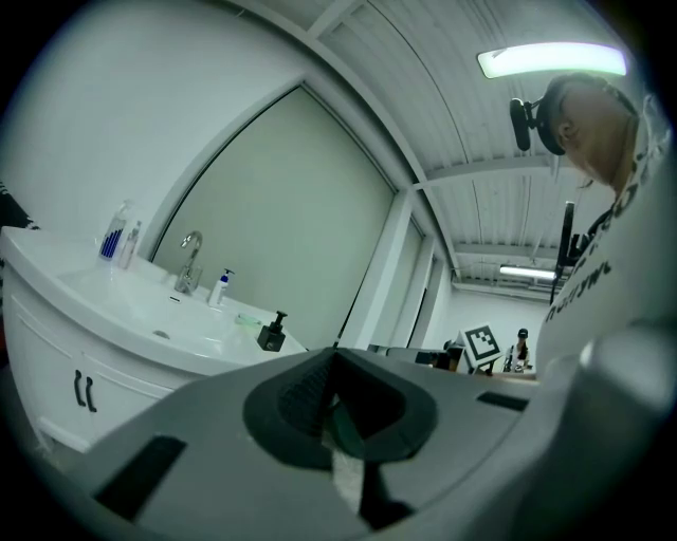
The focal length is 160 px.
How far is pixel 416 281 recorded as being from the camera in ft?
7.007

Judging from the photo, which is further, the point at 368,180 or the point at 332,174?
the point at 368,180

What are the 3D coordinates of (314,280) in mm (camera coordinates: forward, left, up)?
(1178, 165, -80)

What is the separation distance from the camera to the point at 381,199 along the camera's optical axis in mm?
1600

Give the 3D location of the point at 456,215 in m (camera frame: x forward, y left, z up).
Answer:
(1.983, -1.774, 0.817)

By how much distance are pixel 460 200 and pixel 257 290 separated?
252.0 centimetres

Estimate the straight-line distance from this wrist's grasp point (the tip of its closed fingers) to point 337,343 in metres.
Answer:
1.427

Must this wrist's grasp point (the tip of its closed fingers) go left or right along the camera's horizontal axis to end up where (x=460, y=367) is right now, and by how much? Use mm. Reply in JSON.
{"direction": "right", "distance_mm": 178}

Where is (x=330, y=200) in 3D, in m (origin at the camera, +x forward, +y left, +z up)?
(1.198, 0.050, 0.550)

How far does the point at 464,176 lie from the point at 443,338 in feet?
10.270

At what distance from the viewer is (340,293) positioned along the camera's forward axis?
1345 millimetres

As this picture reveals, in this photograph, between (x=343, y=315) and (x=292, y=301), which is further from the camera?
(x=343, y=315)

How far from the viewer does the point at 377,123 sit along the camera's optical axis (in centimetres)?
125.1

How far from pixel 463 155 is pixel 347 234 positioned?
155.5 centimetres

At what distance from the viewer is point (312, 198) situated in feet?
3.603

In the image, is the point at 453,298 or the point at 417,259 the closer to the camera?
the point at 417,259

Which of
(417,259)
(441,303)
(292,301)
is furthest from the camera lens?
(441,303)

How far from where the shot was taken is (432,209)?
211.9cm

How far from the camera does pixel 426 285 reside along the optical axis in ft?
8.850

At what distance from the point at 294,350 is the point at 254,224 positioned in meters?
0.736

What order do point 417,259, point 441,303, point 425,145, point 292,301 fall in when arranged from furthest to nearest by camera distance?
point 441,303 > point 417,259 > point 425,145 > point 292,301

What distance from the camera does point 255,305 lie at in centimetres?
92.2

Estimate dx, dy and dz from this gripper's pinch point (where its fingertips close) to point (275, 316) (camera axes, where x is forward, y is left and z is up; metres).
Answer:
(0.731, 0.350, -0.208)

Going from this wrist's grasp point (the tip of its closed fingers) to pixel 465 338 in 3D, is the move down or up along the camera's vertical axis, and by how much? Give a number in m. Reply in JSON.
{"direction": "down", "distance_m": 0.058}

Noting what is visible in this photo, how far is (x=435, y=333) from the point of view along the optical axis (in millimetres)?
2696

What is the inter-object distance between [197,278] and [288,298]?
2.032 feet

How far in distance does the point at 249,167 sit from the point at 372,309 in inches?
55.30
